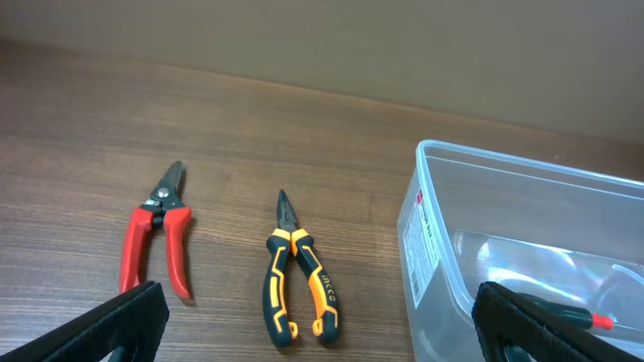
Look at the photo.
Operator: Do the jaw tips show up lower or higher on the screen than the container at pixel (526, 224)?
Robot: lower
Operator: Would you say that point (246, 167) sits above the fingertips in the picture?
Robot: yes
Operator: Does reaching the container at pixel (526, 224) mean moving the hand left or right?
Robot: right
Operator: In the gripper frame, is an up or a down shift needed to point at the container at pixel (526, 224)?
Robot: down
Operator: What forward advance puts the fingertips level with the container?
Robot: around 223 millimetres
